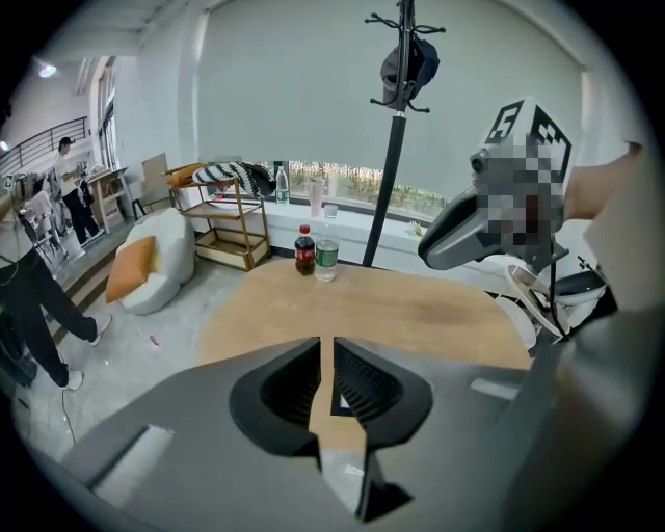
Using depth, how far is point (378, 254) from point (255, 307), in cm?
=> around 93.3 centimetres
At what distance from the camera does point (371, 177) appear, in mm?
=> around 1140 millimetres
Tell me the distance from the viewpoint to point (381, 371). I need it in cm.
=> around 6.7 centimetres
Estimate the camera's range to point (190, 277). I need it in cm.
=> around 100.6 centimetres
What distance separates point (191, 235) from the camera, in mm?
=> around 979 millimetres
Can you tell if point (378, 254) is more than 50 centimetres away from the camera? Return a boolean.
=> true
